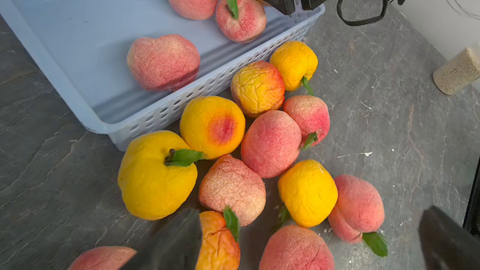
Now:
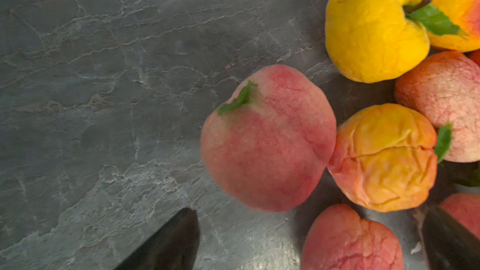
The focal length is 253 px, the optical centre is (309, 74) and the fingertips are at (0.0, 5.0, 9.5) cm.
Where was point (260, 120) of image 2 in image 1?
out of view
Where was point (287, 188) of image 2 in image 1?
out of view
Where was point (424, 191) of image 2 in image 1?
[228, 259]
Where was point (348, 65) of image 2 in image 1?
[144, 215]
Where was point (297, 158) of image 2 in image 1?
out of view
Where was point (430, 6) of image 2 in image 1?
[180, 150]
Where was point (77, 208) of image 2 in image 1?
out of view
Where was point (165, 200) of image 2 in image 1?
out of view
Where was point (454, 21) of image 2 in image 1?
[204, 147]
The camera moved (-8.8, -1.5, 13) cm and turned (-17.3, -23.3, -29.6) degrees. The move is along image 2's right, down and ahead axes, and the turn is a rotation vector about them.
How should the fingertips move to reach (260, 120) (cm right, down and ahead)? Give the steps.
Match in image 1: out of view, so can't triangulate
Depth ~ 11.8 cm
Right of the camera = (x - centre x) * depth / focal length = (260 - 309) * 11.8 / 253 = -2.3 cm
Down from the camera = (y - centre y) * depth / focal length = (120 - 74) * 11.8 / 253 = 2.1 cm
From the fingertips = (right, down, depth) - fingertips = (-2.3, 2.1, 11.8) - (0.0, 5.0, 9.5) = (-2.3, -2.9, 2.3) cm
Is that point where the fingertips would close? no
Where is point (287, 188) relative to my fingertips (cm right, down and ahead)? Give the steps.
Match in image 1: out of view, so can't triangulate
Depth ~ 12.1 cm
Right of the camera ~ -1.0 cm
Down from the camera ~ 5.1 cm
From the fingertips = (right, down, depth) - fingertips = (-1.0, 5.1, 12.1) - (0.0, 5.0, 9.5) = (-1.0, 0.1, 2.6) cm
Is that point where the fingertips would close? no
